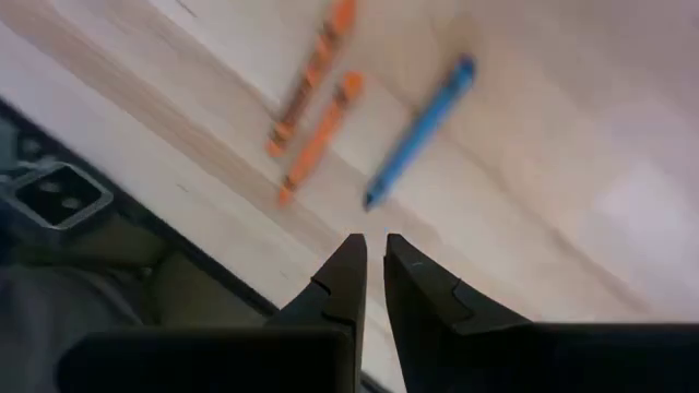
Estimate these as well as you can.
Input: what sideways move puts the gripper in line with the orange crayon at 347,93? Tell me briefly.
Output: Probably 0.4 inches left.
Input: Give me the side offset to the blue crayon at 460,81, measured from the fingertips. Tell me briefly.
Output: 1.4 inches right, approximately.
Input: The orange crayon at 347,93 - up or down from the gripper axis in the wrist image? Answer in a sentence.
Output: Go up.
Input: how far till the fingertips are even with the orange crayon at 347,93
Tell me briefly.
Output: 3.0 inches.
Input: From what the wrist cam shows, up or down to be dead-on the blue crayon at 460,81? Tell me briefly.
Output: In the picture, up.
Input: What distance is the blue crayon at 460,81 from the camera at? Tell me briefly.
Output: Estimated at 5.8 inches.
